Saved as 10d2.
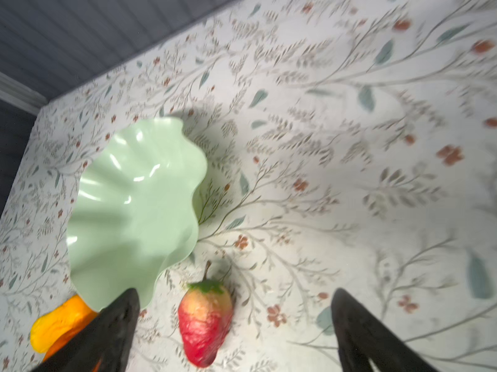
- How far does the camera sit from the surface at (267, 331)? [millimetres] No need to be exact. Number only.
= 210
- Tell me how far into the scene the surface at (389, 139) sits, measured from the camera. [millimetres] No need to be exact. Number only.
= 214
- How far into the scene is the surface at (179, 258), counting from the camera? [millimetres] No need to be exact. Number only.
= 202
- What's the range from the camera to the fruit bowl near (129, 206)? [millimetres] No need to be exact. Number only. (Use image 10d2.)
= 320
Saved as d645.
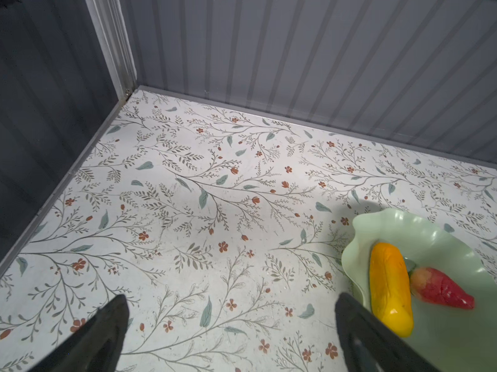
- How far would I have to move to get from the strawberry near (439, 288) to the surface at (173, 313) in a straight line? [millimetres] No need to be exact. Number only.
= 371
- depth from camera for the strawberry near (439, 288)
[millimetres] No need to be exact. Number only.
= 317
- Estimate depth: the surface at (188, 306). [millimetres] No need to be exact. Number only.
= 284
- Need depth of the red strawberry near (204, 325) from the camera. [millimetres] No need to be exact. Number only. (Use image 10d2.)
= 186
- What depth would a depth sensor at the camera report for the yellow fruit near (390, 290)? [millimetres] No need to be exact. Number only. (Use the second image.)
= 305
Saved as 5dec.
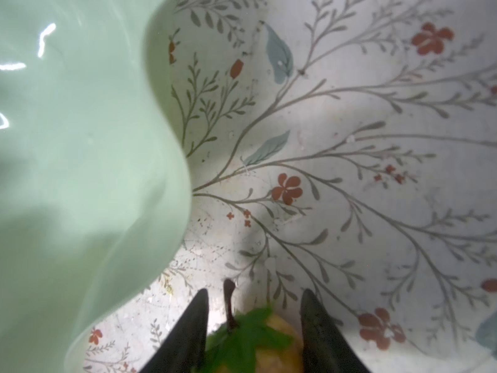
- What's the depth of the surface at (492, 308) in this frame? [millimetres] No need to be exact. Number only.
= 86
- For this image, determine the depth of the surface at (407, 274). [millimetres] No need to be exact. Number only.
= 95
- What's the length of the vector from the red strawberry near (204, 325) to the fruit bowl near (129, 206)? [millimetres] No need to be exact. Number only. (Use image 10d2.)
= 218
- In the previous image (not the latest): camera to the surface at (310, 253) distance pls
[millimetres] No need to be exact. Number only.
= 362
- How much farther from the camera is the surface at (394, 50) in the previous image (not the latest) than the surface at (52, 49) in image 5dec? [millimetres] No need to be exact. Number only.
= 310
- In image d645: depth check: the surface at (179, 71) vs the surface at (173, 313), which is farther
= surface at (179, 71)
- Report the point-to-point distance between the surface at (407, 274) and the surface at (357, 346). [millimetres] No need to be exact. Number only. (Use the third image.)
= 41
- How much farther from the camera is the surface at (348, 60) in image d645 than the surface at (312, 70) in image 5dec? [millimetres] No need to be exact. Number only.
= 362
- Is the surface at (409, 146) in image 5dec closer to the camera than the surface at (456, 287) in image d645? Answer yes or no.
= yes
